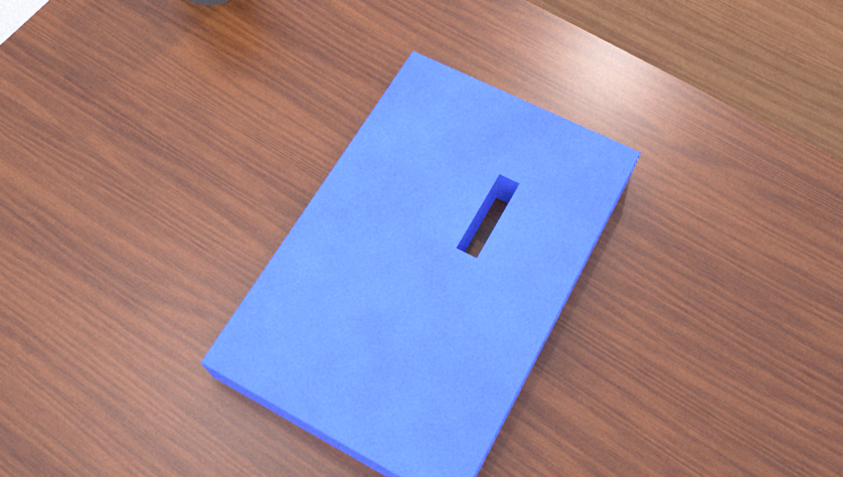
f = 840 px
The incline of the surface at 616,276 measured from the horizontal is 0 degrees.
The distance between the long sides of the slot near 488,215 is 0.011 m.
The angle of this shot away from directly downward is 25 degrees.
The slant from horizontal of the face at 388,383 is 0 degrees.
